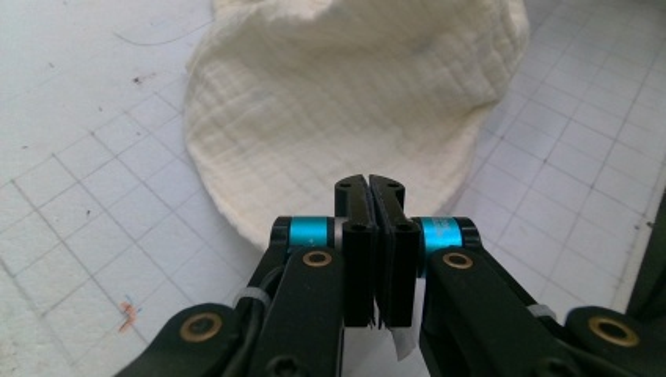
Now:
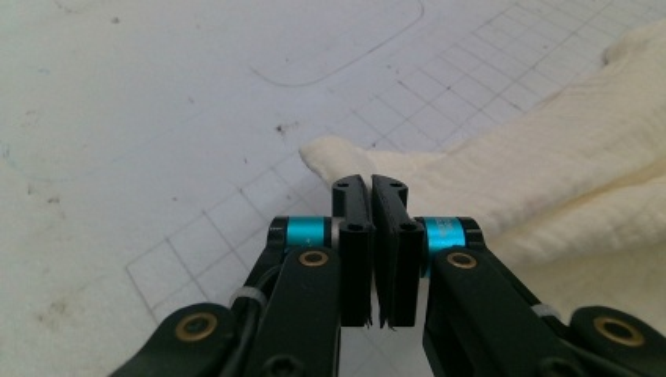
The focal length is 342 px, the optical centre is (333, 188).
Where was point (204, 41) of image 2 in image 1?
[70, 15]
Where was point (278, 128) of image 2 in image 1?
[136, 79]
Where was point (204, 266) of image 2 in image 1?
[48, 197]
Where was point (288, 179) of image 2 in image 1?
[139, 119]
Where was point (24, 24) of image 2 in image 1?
out of view
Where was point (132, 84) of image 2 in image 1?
out of view
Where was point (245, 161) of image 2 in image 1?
[100, 109]
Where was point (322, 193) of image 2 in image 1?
[171, 127]
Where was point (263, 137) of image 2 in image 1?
[119, 88]
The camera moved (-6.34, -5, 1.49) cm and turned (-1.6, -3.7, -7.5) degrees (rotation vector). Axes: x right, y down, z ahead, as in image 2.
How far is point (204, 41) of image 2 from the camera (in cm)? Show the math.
Match in image 1: (70, 15)
Lens distortion: small
With the camera's turn undone = (70, 15) rotated by (1.6, 3.7, 7.5) degrees = (124, -20)
Disparity in x = 124 − 204 = -80 px
Pixels from centre = 124 − 333 = -209 px
Depth = (focal length × move right − pixels from centre × move ahead) ÷ disparity = (342 × (-6.34) − (-209) × 1.49) ÷ (-80) = (-2168.28 − (-311.41)) ÷ (-80) = -1856.87 ÷ (-80) = 23.2 cm
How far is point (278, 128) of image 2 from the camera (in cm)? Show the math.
Match in image 1: (136, 79)
Lens distortion: small
With the camera's turn undone = (136, 79) rotated by (1.6, 3.7, 7.5) degrees = (178, 49)
Disparity in x = 178 − 278 = -100 px
Pixels from centre = 178 − 333 = -155 px
Depth = (focal length × move right − pixels from centre × move ahead) ÷ disparity = (342 × (-6.34) − (-155) × 1.49) ÷ (-100) = (-2168.28 − (-230.95)) ÷ (-100) = -1937.33 ÷ (-100) = 19.4 cm
